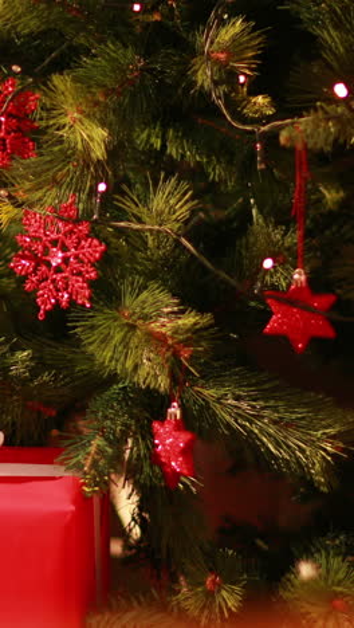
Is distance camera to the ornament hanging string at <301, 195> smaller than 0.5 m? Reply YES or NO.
NO
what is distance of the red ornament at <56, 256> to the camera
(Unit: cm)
105.4
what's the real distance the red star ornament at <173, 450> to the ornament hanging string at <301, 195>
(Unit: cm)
24.5
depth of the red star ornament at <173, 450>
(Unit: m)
1.028
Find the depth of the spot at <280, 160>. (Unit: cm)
106.1
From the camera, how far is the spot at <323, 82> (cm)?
100.3
